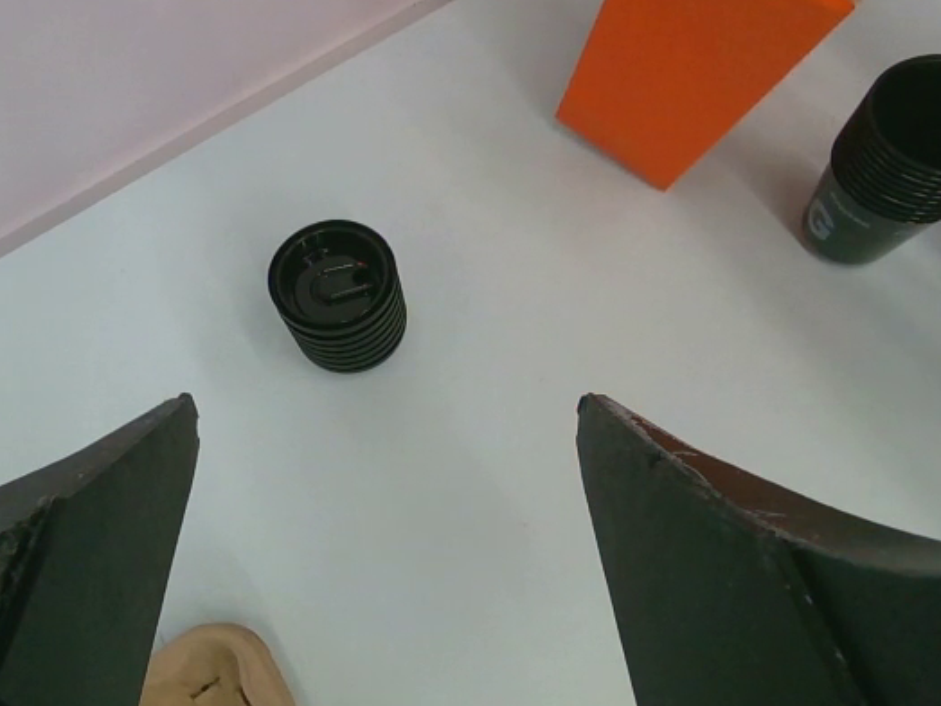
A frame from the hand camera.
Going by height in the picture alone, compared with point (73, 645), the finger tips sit higher.
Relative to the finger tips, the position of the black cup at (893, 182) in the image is higher.
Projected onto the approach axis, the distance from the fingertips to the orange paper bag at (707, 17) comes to 13.1 inches.
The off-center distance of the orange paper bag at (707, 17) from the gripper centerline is 7.7 inches right.
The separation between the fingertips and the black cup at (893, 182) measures 16.9 inches.
